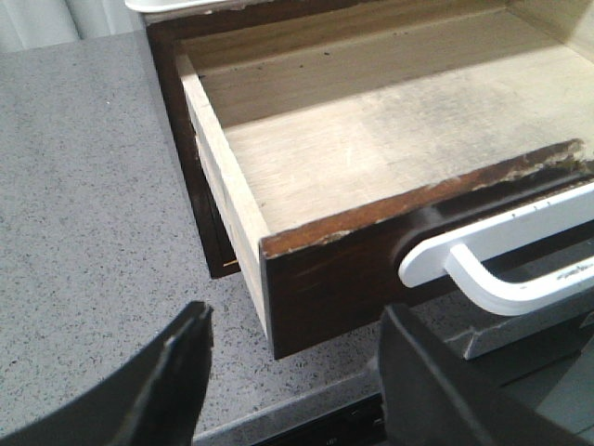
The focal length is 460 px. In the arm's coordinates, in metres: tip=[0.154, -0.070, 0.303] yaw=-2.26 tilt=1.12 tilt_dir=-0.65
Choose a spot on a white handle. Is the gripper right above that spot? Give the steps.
White handle: at (455, 253)
Spot straight below the gripper: below the image
Offset right in the image ≈ 0.062 m
Offset up in the image ≈ 0.058 m
Image right, in the arm's axes = (cos(yaw), sin(yaw)) = (cos(-2.26), sin(-2.26)) = (-0.636, -0.772)
Image up, in the arm's axes = (-sin(yaw), cos(yaw)) = (0.772, -0.636)
Move = offset right * image right + offset up * image up = 0.062 * (-0.636, -0.772) + 0.058 * (0.772, -0.636) = (0.005, -0.085) m
New position = tip + move = (0.154, -0.070) + (0.005, -0.085) = (0.159, -0.155) m
Length of the move = sqrt(0.005^2 + (-0.085)^2) = 0.085 m
Lined up (within 0.02 m)? 0.085 >= 0.02, so no
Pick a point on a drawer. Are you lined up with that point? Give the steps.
Drawer: at (362, 129)
Spot straight below the gripper: below the image
Offset right in the image ≈ 0.041 m
Offset up in the image ≈ 0.200 m
Image right, in the arm's axes = (cos(yaw), sin(yaw)) = (cos(-2.26), sin(-2.26)) = (-0.636, -0.772)
Image up, in the arm's axes = (-sin(yaw), cos(yaw)) = (0.772, -0.636)
Move = offset right * image right + offset up * image up = 0.041 * (-0.636, -0.772) + 0.200 * (0.772, -0.636) = (0.128, -0.159) m
New position = tip + move = (0.154, -0.070) + (0.128, -0.159) = (0.282, -0.229) m
Length of the move = sqrt(0.128^2 + (-0.159)^2) = 0.204 m
Lined up (within 0.02 m)? 0.204 >= 0.02, so no
